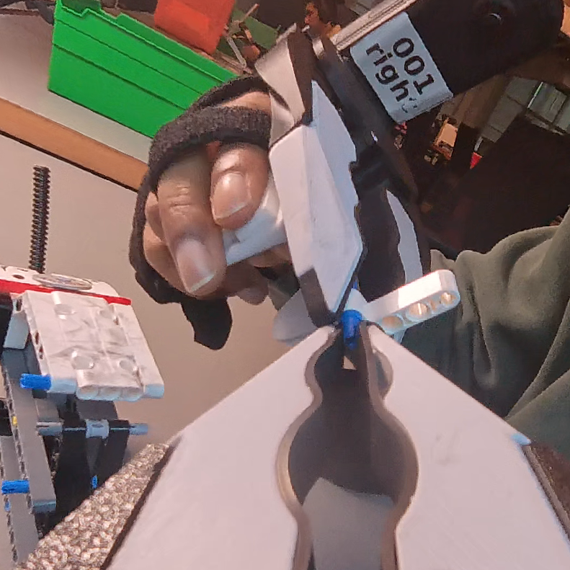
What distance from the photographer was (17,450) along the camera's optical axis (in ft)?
0.764

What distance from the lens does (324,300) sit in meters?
0.147

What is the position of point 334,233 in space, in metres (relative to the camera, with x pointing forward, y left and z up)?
(0.161, -0.014, 0.012)

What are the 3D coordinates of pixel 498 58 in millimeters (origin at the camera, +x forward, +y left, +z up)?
(246, -87, 88)

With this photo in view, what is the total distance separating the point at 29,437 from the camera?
0.770 ft

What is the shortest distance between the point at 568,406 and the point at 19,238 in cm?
41.4

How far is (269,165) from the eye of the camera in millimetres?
199

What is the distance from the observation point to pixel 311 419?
10.1 cm

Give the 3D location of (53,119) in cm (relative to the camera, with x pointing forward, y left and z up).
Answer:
(68.8, 23.3, 16.0)

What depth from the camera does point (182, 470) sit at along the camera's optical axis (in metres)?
0.090

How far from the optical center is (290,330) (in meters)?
0.217

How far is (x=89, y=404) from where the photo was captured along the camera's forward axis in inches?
10.30

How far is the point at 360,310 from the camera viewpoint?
0.523ft
